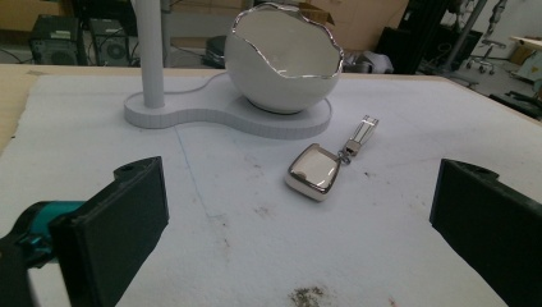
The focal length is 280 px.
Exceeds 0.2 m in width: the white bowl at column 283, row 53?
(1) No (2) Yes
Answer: 1
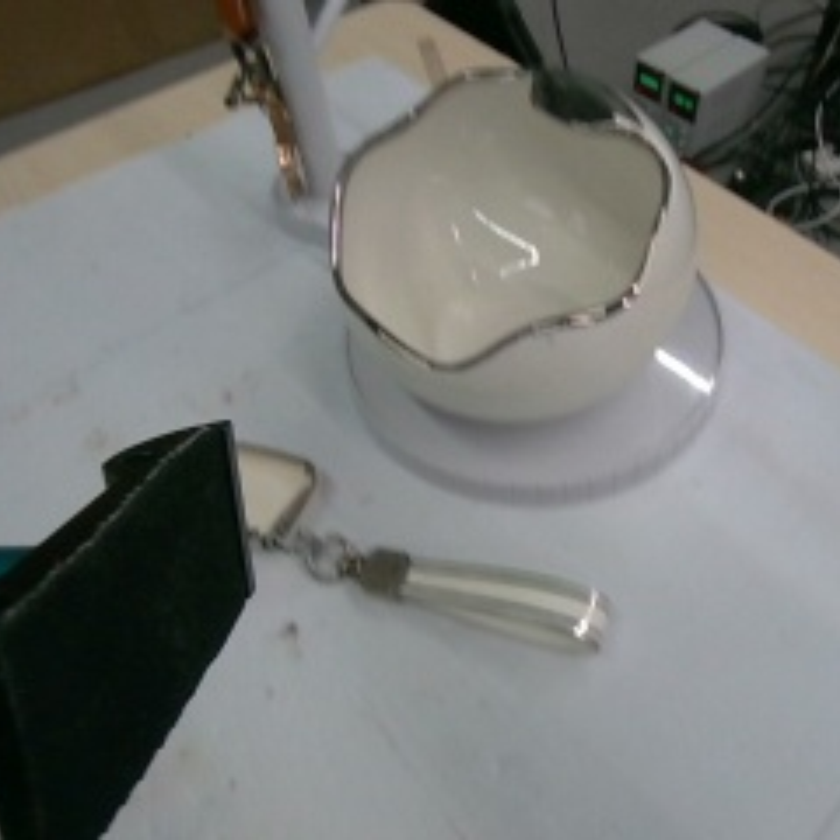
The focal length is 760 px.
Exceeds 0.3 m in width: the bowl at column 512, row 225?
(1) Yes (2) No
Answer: 2
